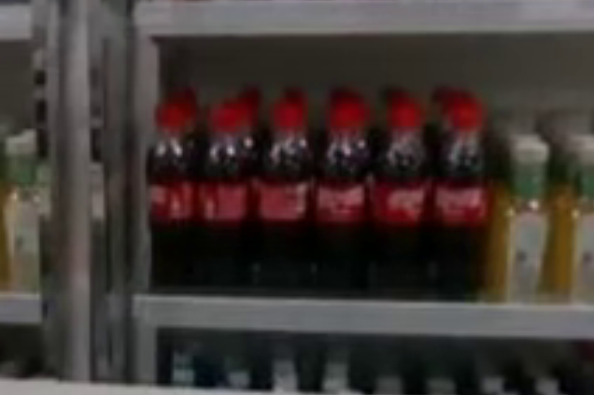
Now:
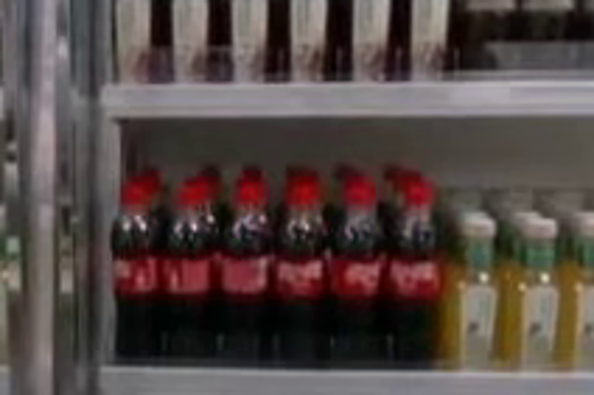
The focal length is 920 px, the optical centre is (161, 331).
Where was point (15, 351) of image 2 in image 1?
[49, 278]
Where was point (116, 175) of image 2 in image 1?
[153, 96]
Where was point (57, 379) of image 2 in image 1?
[93, 307]
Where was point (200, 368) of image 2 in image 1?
[235, 297]
